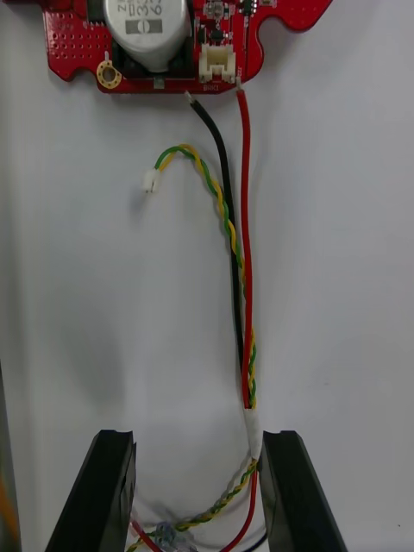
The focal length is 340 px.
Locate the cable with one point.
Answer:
(247, 284)

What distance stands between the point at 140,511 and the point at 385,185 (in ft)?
0.487

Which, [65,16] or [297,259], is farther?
[297,259]

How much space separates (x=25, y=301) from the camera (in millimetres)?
101

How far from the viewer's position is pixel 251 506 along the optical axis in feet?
0.456

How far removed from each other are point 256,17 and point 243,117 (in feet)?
0.073

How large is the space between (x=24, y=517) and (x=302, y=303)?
131 mm

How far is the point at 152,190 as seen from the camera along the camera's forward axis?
0.316 ft

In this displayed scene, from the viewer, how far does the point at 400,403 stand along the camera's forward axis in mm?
132

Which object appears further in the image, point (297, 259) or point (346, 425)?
point (346, 425)

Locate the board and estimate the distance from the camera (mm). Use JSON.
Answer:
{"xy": [77, 52], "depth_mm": 80}

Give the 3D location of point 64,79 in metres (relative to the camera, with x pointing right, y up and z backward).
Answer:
(-0.033, 0.048, -0.083)

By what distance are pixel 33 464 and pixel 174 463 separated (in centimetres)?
5.1

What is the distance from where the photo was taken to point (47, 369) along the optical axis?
0.109 m

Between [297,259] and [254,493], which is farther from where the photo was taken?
[254,493]

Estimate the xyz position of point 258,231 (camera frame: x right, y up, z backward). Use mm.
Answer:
(18, 13, -104)

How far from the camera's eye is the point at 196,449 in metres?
0.127

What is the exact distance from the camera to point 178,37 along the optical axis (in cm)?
6.7

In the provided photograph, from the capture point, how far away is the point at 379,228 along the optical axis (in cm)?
10.8
